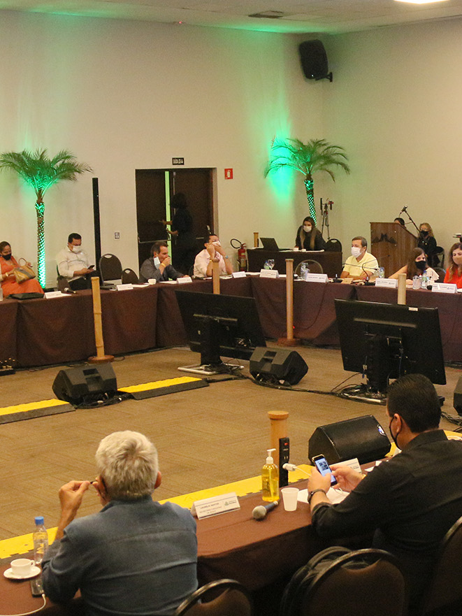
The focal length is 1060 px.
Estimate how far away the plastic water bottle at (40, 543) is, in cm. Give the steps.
Edges: (38, 515), (40, 563)
Actual size ≈ 16.0 cm
Size in pixels = √((40 - 38)² + (563 - 515)²) = 48 px
Depth = focal length · actual size / size in pixels = 1060 · 16.0 / 48 = 353.3 cm
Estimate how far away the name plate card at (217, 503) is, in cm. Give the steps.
Edges: (194, 510), (238, 499)
Actual size ≈ 17.2 cm
Size in pixels = √((238 - 194)² + (510 - 499)²) = 45 px
Depth = focal length · actual size / size in pixels = 1060 · 17.2 / 45 = 405.2 cm
